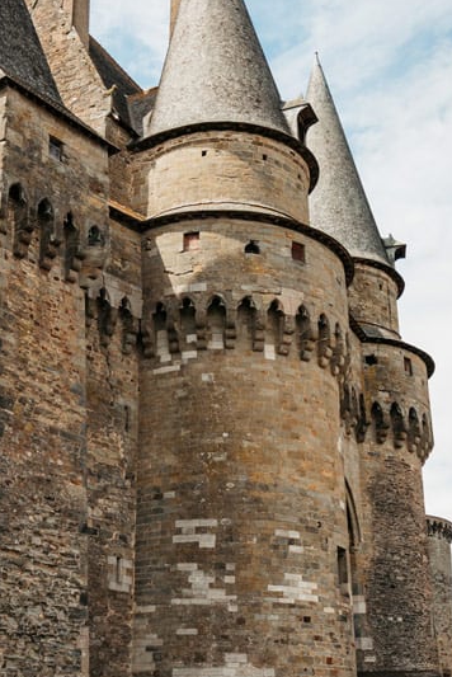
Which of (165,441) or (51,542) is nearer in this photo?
(51,542)

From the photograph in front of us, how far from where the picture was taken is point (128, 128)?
2143 centimetres

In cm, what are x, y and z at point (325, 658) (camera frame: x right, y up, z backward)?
(178, -572, -1685)

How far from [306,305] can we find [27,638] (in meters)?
8.88

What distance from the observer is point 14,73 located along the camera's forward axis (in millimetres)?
17014

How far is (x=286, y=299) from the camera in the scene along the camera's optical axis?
62.3 feet

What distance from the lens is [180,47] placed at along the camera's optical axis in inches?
883

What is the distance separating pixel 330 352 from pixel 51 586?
318 inches

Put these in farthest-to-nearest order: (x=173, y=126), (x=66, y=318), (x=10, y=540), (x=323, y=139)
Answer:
(x=323, y=139)
(x=173, y=126)
(x=66, y=318)
(x=10, y=540)

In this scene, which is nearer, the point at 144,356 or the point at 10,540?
the point at 10,540

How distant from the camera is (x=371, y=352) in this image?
25.8 metres

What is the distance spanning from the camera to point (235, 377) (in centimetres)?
1828

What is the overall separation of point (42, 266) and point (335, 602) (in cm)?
814

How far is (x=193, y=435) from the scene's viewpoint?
58.4 feet

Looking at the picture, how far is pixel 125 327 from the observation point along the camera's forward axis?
18.6 metres

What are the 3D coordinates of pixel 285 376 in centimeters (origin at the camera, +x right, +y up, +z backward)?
(114, -75, -1862)

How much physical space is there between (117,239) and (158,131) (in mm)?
3107

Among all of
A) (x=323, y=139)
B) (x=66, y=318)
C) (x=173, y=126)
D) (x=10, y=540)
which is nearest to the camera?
(x=10, y=540)

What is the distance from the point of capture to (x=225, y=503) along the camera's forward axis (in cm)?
1719

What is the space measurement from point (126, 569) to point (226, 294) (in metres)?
5.62

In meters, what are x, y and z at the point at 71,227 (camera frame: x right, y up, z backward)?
(-2.70, 1.93, -16.62)

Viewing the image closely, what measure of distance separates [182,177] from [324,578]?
8.74m

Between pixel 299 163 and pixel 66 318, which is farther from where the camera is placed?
pixel 299 163
